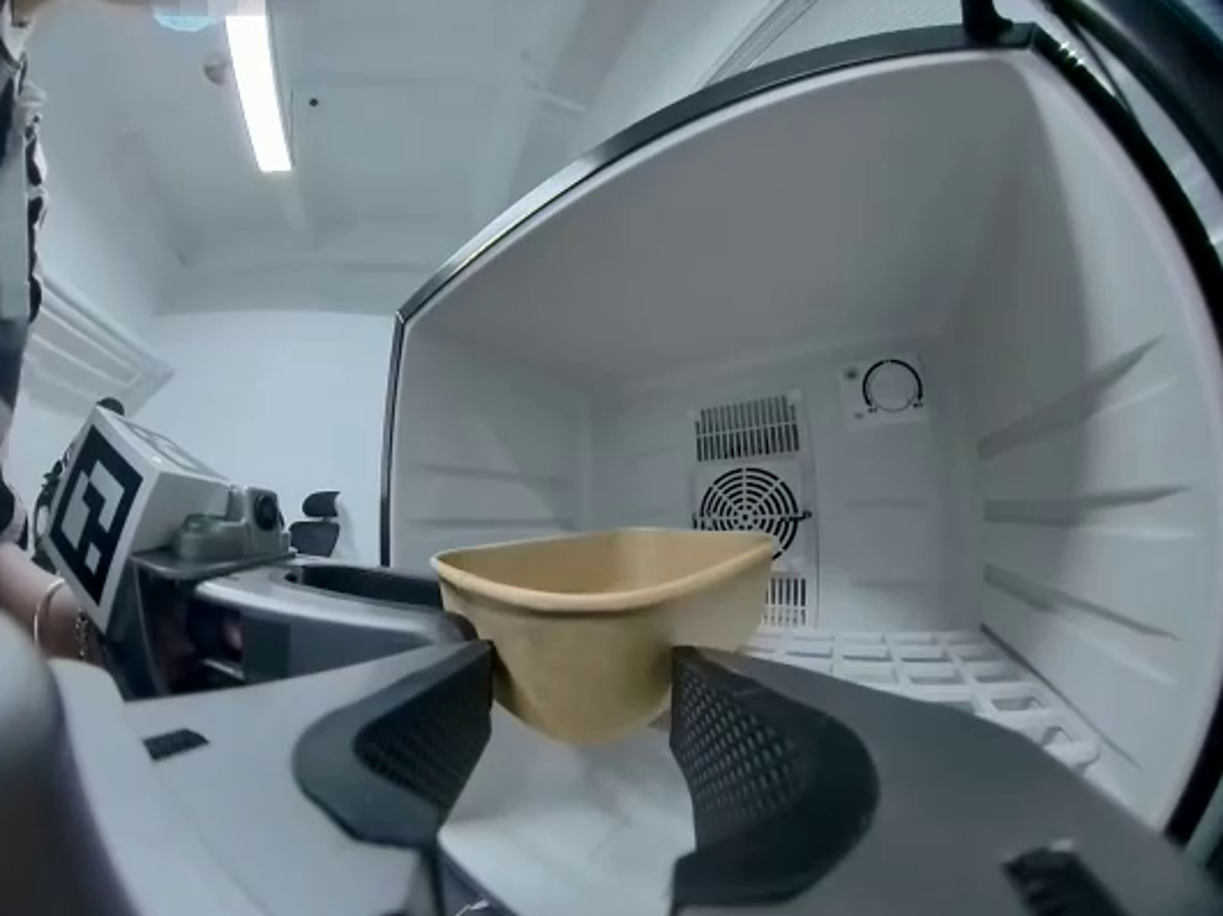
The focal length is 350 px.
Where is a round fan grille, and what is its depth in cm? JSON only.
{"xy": [741, 499], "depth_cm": 27.4}
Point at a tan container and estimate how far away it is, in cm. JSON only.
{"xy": [582, 619], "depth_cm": 8.5}
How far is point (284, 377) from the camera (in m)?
1.873
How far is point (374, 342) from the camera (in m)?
2.143
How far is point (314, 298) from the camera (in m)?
1.973
